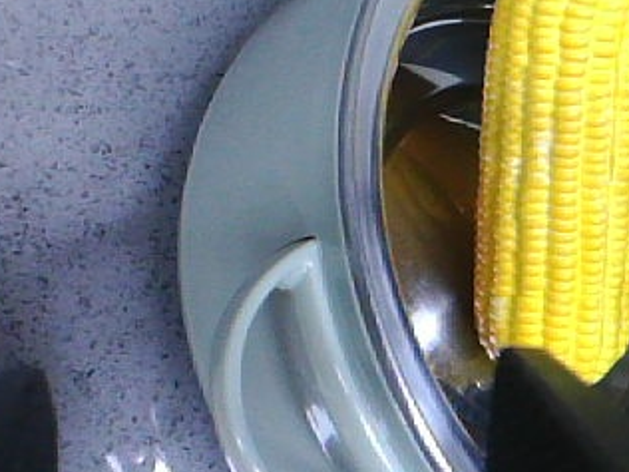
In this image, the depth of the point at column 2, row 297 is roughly 319 mm.
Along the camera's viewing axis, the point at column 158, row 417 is 335 mm out.
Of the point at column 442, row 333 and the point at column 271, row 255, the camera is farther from the point at column 442, row 333.
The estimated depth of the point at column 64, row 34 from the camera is 348 mm.
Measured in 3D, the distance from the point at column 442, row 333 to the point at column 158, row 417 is 104 mm.
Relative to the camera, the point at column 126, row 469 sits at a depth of 327 mm.
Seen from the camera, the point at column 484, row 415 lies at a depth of 360 mm.
